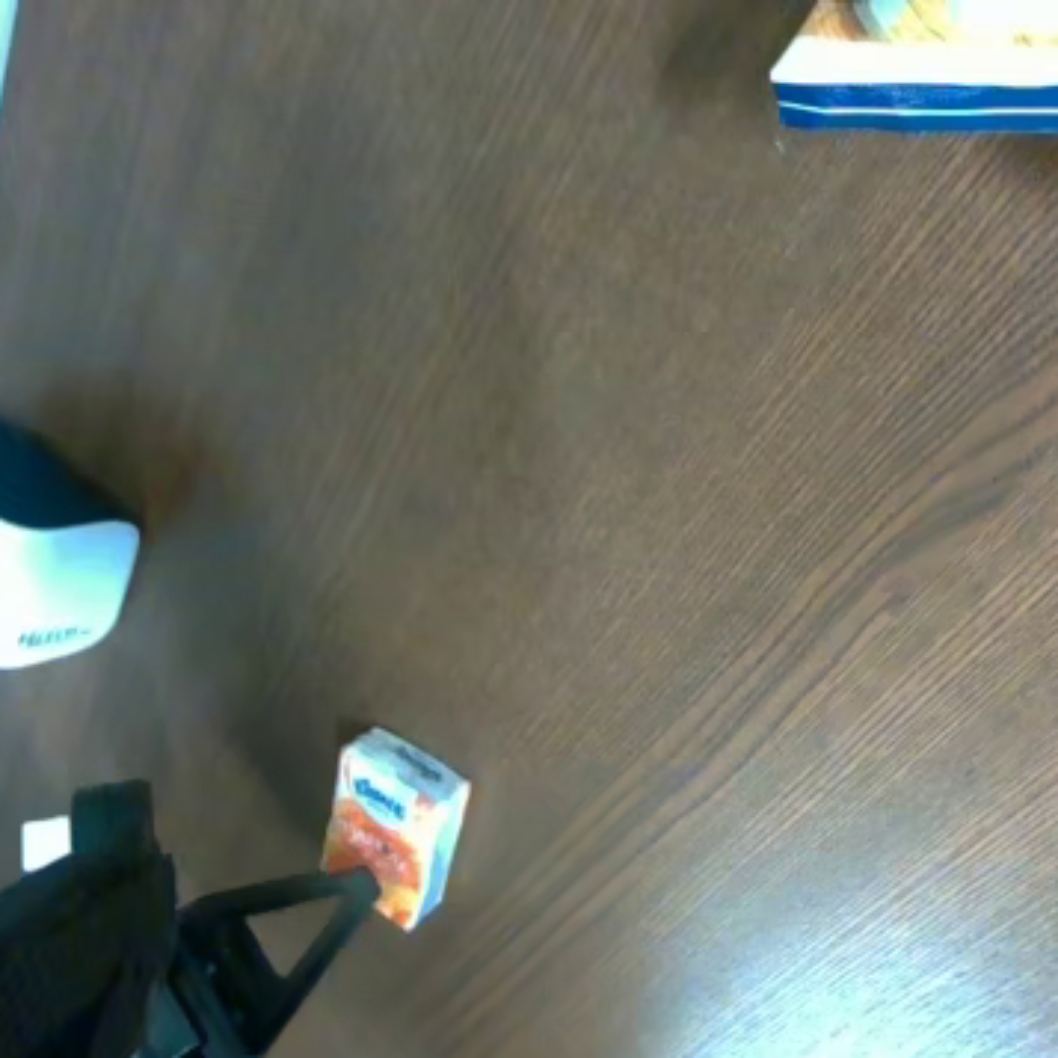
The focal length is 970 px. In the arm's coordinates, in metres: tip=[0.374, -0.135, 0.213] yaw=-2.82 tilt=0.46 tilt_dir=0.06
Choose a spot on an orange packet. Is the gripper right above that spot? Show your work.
Orange packet: pixel (404, 795)
Where the gripper would land: (953, 440)
Gap right in the picture ≈ -0.205 m
Gap up in the picture ≈ -0.172 m
Picture right, in the arm's axes = (cos(yaw), sin(yaw)) = (cos(-2.82), sin(-2.82)) = (-0.949, -0.316)
Picture up, in the arm's axes = (-sin(yaw), cos(yaw)) = (0.316, -0.949)
Move = gap right · picture right + gap up · picture up = -0.205 · (-0.949, -0.316) + (-0.172) · (0.316, -0.949) = (0.140, 0.228) m
Goal = tip + move = (0.374, -0.135) + (0.140, 0.228) = (0.514, 0.093) m
Distance to move = √(0.140² + 0.228²) = 0.268 m
Lined up (within 0.02 m)? 0.268 ≥ 0.02, so no
